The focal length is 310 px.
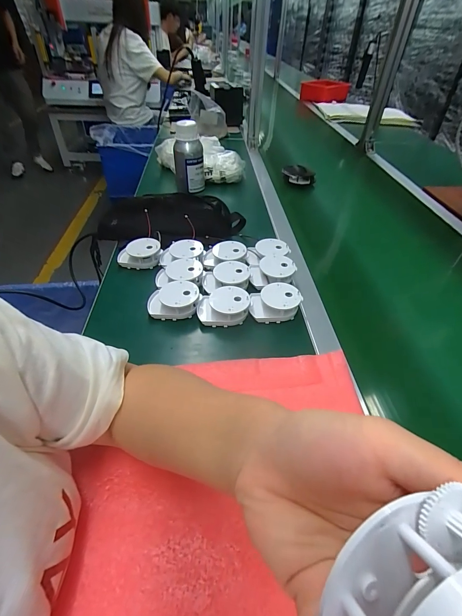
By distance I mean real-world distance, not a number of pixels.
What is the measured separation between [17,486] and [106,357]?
109 millimetres

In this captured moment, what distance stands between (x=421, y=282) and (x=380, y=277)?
110 mm

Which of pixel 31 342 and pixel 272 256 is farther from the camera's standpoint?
pixel 272 256

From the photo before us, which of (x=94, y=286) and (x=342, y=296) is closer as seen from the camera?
(x=94, y=286)

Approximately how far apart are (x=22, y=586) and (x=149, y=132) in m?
2.48

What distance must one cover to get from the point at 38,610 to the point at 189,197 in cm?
62.9

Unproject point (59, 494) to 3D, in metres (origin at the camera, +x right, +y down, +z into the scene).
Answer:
(-0.134, 0.145, 0.239)

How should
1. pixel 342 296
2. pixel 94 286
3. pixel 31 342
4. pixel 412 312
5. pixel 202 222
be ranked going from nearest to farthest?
1. pixel 31 342
2. pixel 202 222
3. pixel 94 286
4. pixel 412 312
5. pixel 342 296

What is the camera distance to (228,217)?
26.47 inches

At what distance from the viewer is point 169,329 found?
0.49 meters

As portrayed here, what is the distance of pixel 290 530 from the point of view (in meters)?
0.13

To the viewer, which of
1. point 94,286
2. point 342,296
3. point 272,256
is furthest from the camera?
point 342,296

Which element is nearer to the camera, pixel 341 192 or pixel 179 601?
pixel 179 601

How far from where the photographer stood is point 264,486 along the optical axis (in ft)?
0.46

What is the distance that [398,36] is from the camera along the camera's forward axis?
96.7 cm

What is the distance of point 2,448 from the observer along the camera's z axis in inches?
7.91

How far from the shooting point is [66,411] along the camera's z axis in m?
0.25

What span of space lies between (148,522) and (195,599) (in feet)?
0.23

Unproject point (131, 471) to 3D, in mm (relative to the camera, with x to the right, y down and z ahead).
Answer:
(-102, 168, 315)

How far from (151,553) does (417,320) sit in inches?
38.07

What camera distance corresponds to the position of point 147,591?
25.0cm

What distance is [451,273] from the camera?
2.776 feet

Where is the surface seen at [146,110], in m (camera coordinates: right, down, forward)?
(-0.663, -1.550, 2.413)
